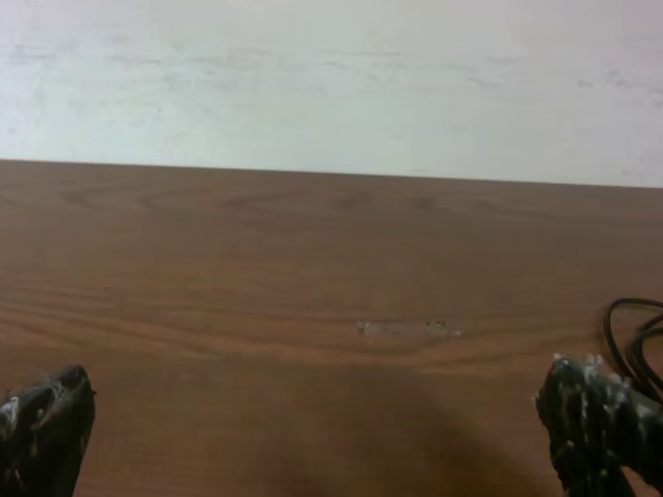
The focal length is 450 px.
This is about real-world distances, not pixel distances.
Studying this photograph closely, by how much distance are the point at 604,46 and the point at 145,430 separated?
0.600m

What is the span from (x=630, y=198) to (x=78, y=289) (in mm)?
640

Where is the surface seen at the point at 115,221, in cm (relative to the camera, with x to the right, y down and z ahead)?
(-23.3, -2.9, 47.0)

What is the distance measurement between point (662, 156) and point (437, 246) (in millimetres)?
359

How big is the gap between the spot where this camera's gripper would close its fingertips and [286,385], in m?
0.215

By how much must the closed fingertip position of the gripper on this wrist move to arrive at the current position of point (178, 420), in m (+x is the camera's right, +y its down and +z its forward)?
(-0.090, 0.072, 0.179)

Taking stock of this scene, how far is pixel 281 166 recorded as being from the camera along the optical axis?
596 millimetres

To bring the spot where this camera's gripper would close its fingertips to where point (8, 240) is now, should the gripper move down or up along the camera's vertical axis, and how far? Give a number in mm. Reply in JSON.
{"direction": "up", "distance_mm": 42}

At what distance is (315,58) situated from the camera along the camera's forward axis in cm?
52.6

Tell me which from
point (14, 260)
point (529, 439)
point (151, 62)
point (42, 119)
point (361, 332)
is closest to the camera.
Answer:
point (529, 439)

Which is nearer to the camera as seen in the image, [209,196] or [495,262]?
[495,262]

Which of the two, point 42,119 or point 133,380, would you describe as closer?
point 133,380

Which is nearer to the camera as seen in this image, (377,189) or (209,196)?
(209,196)

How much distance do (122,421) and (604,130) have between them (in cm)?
61.3

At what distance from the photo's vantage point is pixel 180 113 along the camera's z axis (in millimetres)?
561

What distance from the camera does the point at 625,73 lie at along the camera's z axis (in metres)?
0.538

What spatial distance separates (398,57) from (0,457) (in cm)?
54.2

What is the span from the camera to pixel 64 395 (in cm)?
8.2

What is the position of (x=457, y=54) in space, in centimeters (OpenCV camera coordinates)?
(14.6, -22.5, 52.4)

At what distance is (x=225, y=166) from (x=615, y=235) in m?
0.470

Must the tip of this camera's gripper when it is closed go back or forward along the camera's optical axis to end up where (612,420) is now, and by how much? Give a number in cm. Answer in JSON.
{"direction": "back", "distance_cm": 1.8}

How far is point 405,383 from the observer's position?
30.9 centimetres

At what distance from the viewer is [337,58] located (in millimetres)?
526

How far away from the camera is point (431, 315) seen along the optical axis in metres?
0.370

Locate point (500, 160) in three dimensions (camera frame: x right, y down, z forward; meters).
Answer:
(0.219, -0.114, 0.593)

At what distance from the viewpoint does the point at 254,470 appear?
25.0 centimetres

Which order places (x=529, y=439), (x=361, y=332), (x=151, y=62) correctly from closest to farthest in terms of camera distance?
1. (x=529, y=439)
2. (x=361, y=332)
3. (x=151, y=62)
